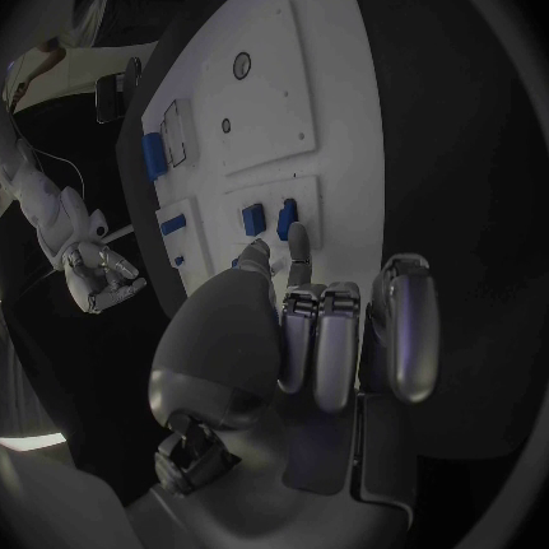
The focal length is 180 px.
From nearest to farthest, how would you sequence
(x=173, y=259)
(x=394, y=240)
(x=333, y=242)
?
(x=394, y=240)
(x=333, y=242)
(x=173, y=259)

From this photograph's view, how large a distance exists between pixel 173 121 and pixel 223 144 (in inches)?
3.66

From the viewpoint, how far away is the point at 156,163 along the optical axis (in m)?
0.225

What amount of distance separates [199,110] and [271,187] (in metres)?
0.137

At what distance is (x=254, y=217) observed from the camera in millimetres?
161

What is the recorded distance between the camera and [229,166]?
0.554 ft

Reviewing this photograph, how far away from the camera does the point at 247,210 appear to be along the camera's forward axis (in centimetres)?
15.9

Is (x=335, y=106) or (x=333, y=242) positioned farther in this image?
(x=333, y=242)

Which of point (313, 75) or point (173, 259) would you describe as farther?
point (173, 259)

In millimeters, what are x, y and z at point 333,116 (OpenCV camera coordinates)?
(46, -96, 107)

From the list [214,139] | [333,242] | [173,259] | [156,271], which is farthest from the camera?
[156,271]

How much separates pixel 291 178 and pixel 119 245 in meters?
1.613

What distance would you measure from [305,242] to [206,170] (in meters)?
0.158

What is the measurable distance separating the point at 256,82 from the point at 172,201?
23.9 centimetres

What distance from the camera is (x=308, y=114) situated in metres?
0.108

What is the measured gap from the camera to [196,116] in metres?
0.174

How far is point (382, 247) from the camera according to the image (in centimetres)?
13.2

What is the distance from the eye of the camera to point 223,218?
218mm

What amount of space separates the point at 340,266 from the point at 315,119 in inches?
4.13

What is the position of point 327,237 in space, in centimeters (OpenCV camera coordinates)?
(4.8, -2.6, 15.2)

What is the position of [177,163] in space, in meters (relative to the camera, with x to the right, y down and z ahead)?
(-0.131, -0.121, 0.196)

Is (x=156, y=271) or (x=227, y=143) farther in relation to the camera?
(x=156, y=271)

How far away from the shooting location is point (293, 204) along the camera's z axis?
0.474ft
